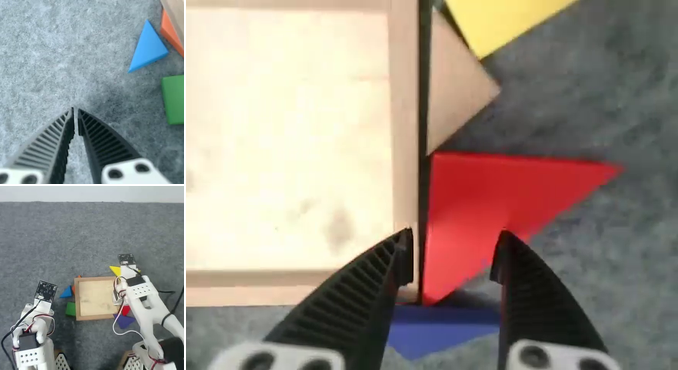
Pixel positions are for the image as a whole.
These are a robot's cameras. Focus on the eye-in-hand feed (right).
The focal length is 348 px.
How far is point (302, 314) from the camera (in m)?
0.087
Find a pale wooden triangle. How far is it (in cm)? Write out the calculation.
Position in the image: (455, 88)
Opposite edges: (431, 82), (497, 84)
Size in pixels = sqrt((497 - 431)^2 + (84 - 82)^2) = 66 px
Real size ≈ 2.4 cm
Distance = focal length * real size / size in pixels = 348 * 2.4 / 66 = 12.7 cm
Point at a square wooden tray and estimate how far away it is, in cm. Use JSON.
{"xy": [405, 115], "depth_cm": 12.4}
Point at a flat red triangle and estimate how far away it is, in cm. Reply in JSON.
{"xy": [493, 203], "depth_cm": 13.3}
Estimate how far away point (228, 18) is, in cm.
11.8
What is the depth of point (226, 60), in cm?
12.3
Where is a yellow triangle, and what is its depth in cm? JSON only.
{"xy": [501, 23], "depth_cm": 11.3}
